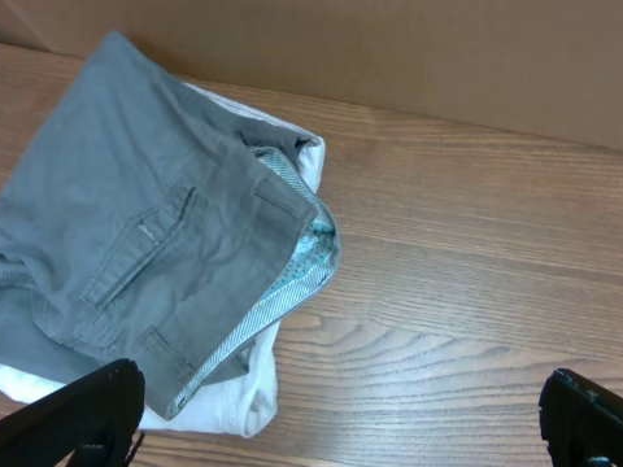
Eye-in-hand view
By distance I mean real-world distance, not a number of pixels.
measured distance point (479, 18) to point (449, 301): 0.26 metres.
estimated depth of point (440, 392): 0.38 metres.
lens-to-point (175, 321) distance: 0.32 metres.
point (449, 301) depth value: 0.42 metres.
point (479, 18) z distance from camera: 0.35 metres.
deeper object, point (591, 88) vs point (310, 256): Point (591, 88).
point (284, 376) distance from lens: 0.39 metres.
